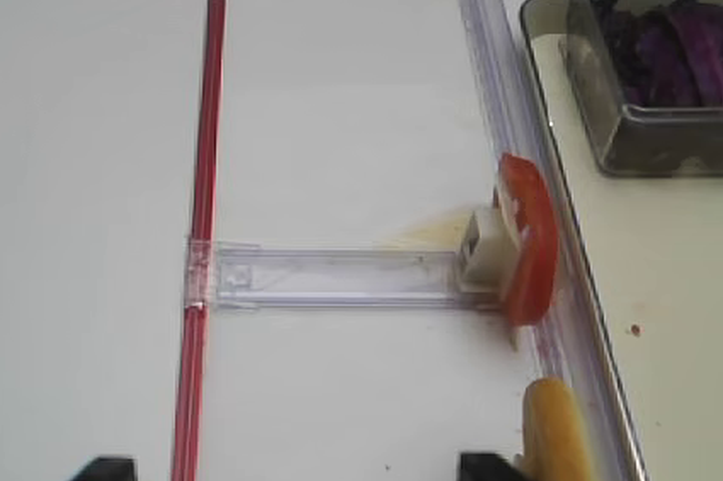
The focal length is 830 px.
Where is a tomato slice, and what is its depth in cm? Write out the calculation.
Pixel: (523, 191)
Opposite edges: (523, 159), (533, 323)
Span in the image = sqrt((533 - 523)^2 + (323 - 159)^2) = 164 px
Real span ≈ 7.8 cm
Distance from the camera = focal length * real span / span in the image = 830 * 7.8 / 164 = 39.5 cm
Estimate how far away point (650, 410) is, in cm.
37.4
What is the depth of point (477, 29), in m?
0.524
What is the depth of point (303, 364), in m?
0.385
